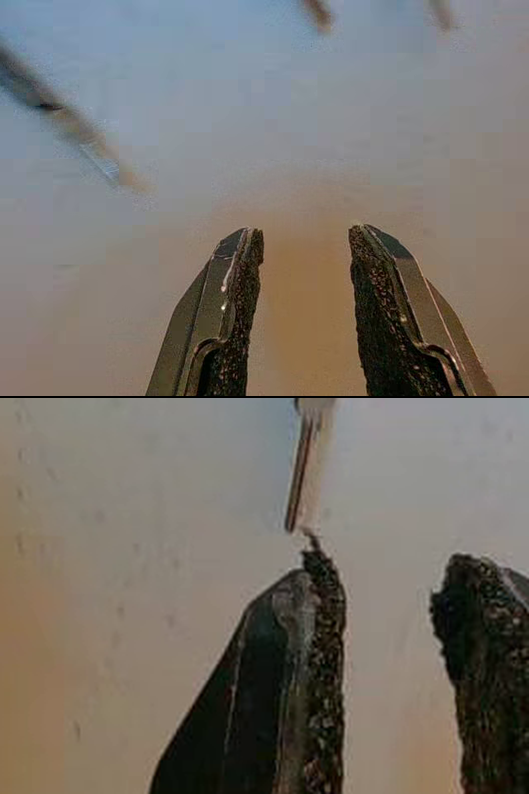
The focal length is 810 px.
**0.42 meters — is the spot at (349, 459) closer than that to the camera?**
Yes

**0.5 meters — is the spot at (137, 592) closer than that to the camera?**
Yes

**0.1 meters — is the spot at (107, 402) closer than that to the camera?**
No

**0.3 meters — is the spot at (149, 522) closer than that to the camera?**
Yes

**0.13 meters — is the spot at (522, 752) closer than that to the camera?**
Yes

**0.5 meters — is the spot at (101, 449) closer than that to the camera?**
Yes

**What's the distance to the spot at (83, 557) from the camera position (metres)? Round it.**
0.23 meters

